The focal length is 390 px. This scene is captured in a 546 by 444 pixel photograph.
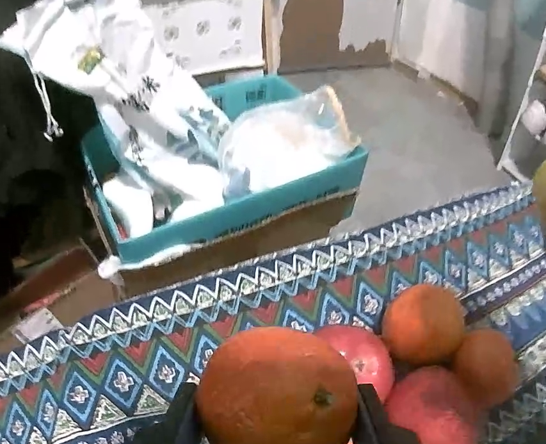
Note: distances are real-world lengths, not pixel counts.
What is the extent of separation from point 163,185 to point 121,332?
0.24 metres

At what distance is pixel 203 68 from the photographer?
25.50 inches

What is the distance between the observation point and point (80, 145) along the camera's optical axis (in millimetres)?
503

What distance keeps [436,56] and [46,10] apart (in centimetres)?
166.4

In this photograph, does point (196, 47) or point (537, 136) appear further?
point (537, 136)

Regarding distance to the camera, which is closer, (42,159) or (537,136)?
(42,159)

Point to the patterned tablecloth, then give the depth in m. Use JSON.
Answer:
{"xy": [32, 409], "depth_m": 0.244}

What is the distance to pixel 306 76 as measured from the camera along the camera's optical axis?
1.61 m

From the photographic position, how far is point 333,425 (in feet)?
0.29

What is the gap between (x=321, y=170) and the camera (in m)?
0.49

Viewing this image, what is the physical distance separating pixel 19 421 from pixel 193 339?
0.17m

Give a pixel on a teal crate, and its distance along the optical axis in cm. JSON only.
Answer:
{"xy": [276, 204], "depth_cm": 48.0}

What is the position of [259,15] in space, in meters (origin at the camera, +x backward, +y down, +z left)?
(-0.617, -0.362, 0.023)

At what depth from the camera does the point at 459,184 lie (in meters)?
1.10

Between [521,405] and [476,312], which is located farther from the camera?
[476,312]

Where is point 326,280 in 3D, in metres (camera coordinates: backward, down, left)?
(-0.332, 0.050, -0.046)

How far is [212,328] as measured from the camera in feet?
0.98

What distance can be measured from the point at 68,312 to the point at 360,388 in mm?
598

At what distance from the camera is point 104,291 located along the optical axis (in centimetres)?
60.9
